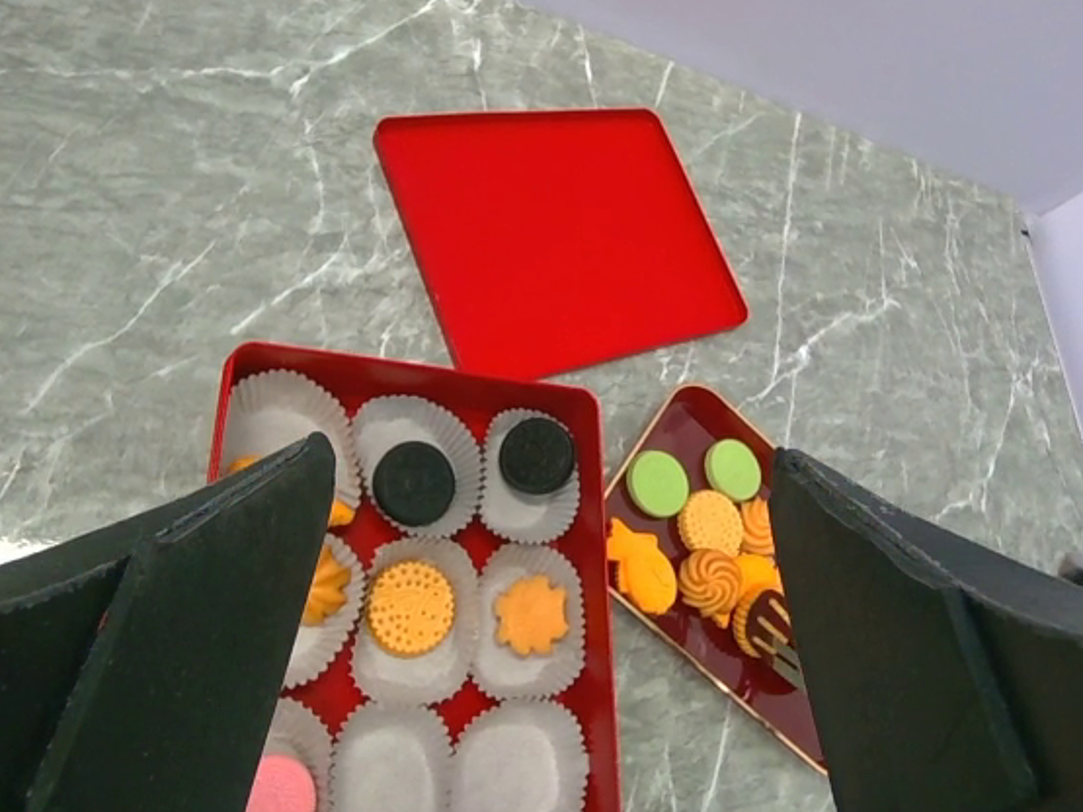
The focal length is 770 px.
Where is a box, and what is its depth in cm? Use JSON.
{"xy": [408, 371], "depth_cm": 40.5}
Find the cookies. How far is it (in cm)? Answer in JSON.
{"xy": [410, 609], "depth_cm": 39.9}
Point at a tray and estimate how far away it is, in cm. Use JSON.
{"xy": [693, 420], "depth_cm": 54.1}
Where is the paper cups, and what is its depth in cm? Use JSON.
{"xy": [397, 746], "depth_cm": 37.5}
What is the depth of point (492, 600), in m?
0.424
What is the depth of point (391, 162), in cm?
51.0
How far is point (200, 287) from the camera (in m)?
0.423
